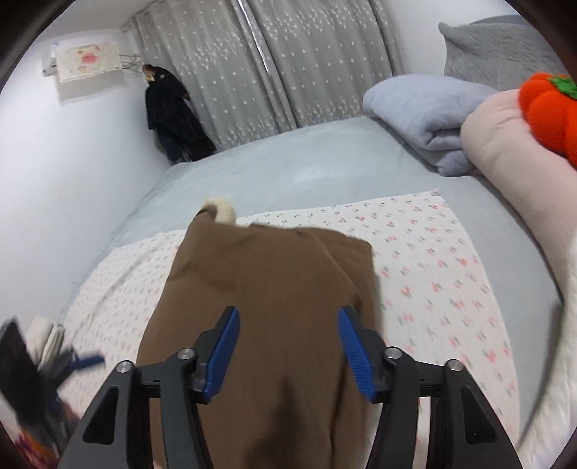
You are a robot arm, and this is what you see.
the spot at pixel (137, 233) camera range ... 72.7 cm
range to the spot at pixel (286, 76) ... 155.9 cm
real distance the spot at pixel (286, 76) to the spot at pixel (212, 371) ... 220.2 cm
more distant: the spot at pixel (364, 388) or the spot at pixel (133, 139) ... the spot at pixel (133, 139)
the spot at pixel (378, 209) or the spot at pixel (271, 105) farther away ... the spot at pixel (271, 105)
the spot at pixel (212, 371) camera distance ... 7.1 cm
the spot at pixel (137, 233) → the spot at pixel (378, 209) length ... 83.9 cm
